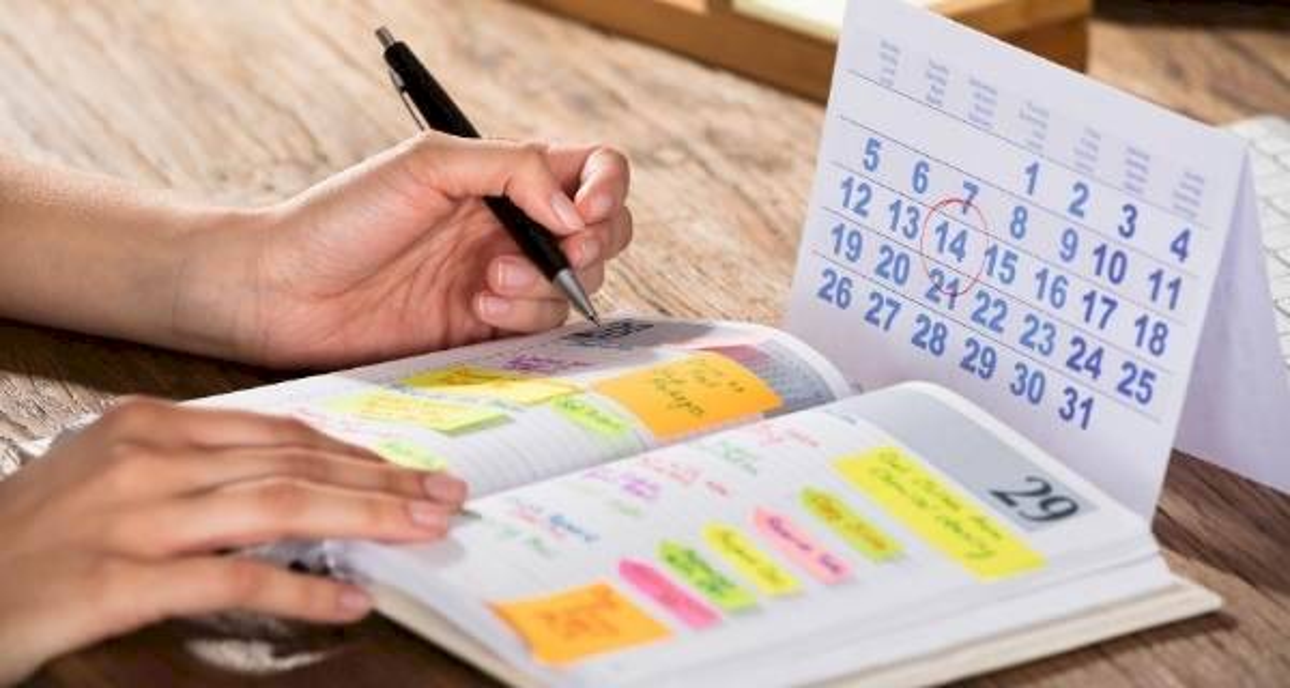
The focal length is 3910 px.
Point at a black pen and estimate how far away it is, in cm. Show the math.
Location: (463, 127)
Endpoints: (377, 31), (596, 323)
Span in pixels = √((596 - 377)² + (323 - 31)²) = 365 px
Real span ≈ 12.0 cm
Distance = focal length · real span / span in pixels = 3910 · 12.0 / 365 = 128.5 cm
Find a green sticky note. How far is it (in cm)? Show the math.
Location: (704, 577)
Endpoints: (658, 545), (747, 607)
Span in pixels = √((747 - 658)² + (607 - 545)²) = 108 px
Real span ≈ 2.9 cm
Distance = focal length · real span / span in pixels = 3910 · 2.9 / 108 = 105.0 cm
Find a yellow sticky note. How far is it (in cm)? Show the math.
Location: (938, 512)
Endpoints: (843, 456), (1035, 568)
Span in pixels = √((1035 - 843)² + (568 - 456)²) = 222 px
Real span ≈ 6.1 cm
Distance = focal length · real span / span in pixels = 3910 · 6.1 / 222 = 107.4 cm
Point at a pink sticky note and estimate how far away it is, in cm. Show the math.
Location: (667, 594)
Endpoints: (620, 562), (712, 624)
Span in pixels = √((712 - 620)² + (624 - 562)²) = 111 px
Real span ≈ 2.9 cm
Distance = focal length · real span / span in pixels = 3910 · 2.9 / 111 = 102.2 cm
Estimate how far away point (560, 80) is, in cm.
152.0
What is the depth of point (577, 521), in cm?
105.9
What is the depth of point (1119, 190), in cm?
111.6
